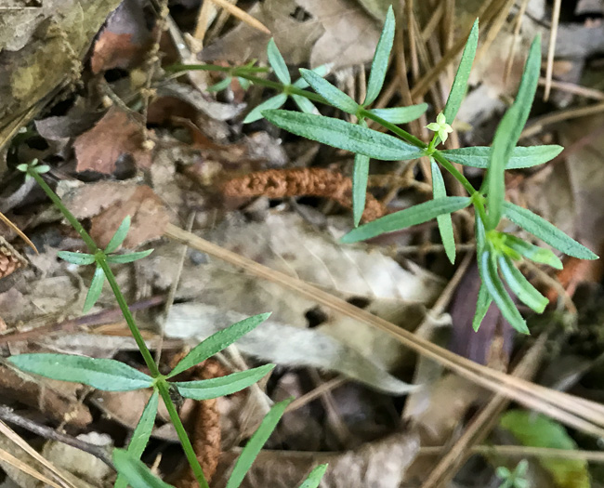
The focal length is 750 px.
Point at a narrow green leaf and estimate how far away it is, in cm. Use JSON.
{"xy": [343, 136], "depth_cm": 9.2}
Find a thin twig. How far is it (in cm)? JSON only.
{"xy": [172, 290], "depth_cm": 12.3}
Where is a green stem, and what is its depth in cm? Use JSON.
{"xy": [134, 330], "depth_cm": 9.9}
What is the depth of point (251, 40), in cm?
12.8
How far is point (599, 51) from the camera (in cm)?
15.3
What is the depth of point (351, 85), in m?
0.134
